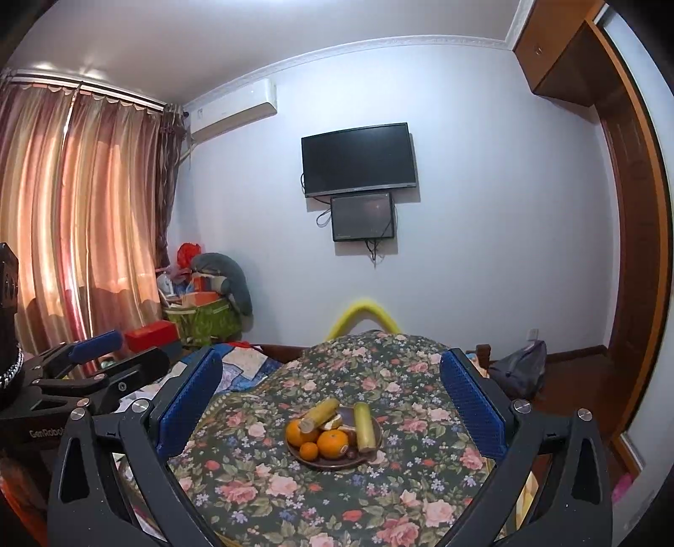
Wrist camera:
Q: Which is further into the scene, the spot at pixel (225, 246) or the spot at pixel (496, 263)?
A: the spot at pixel (225, 246)
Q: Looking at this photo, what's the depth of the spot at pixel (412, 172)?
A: 1.44 m
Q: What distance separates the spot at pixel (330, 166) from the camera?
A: 1.58 m
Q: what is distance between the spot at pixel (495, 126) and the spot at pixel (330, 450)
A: 1.95 m
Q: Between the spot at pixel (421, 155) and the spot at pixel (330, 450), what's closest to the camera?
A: the spot at pixel (330, 450)
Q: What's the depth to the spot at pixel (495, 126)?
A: 1.27 m
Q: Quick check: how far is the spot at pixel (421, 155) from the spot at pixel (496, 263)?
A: 0.85 m
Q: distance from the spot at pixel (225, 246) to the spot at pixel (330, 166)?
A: 1.05 m
